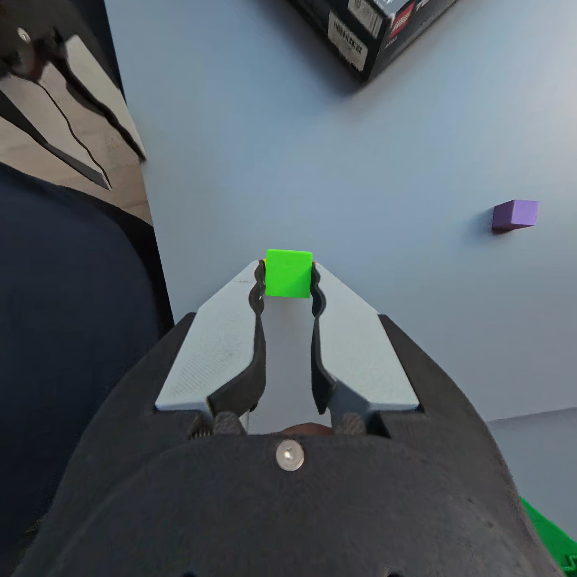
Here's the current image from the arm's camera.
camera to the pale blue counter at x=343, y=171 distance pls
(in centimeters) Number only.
27.9
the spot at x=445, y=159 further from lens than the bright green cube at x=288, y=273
yes
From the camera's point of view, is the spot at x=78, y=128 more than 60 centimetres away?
yes
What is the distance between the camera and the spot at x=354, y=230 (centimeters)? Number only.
28.2
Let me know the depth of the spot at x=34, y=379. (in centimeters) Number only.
16.2
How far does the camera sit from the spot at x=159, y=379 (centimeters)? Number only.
6.9
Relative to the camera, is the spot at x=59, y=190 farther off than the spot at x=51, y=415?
yes
